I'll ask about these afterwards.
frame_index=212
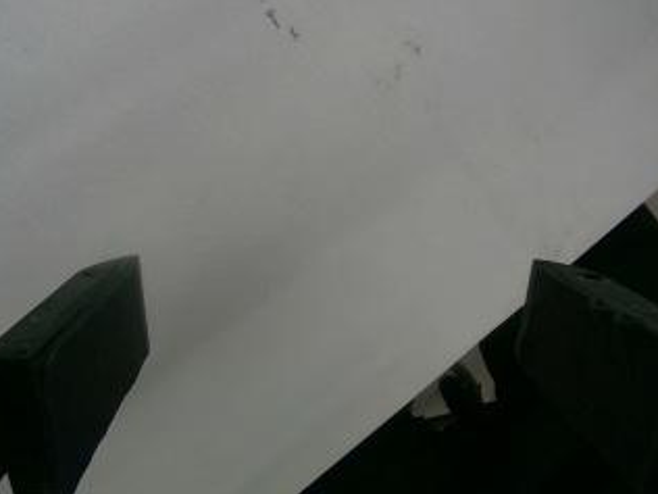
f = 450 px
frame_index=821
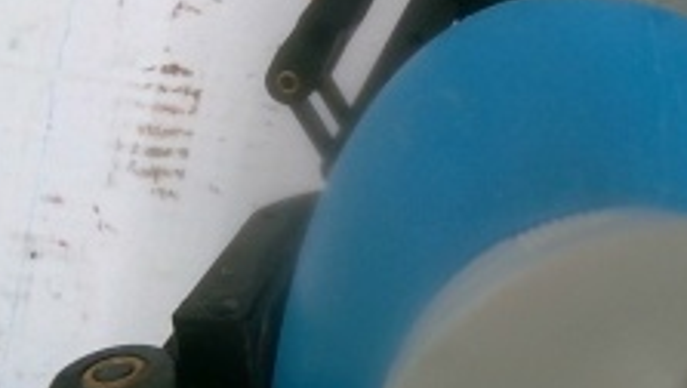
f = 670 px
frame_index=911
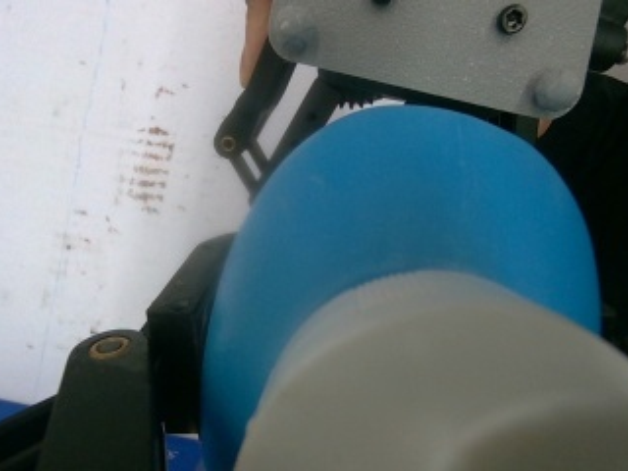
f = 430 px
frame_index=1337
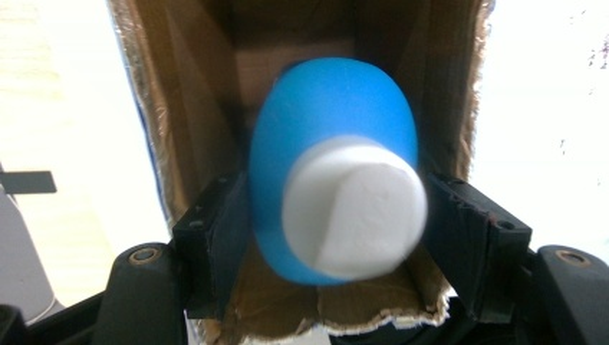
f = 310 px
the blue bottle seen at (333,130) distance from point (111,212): 11 in
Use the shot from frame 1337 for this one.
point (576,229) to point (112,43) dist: 18 in
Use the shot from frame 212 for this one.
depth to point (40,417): 2 in
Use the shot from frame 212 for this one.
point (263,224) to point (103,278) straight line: 4 in
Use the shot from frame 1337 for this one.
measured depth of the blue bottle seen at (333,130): 3 in
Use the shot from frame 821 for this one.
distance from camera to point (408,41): 5 in
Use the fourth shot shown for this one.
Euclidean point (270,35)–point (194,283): 8 in
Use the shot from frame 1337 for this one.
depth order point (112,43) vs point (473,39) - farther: point (112,43)
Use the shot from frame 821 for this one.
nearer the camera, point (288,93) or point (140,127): point (288,93)
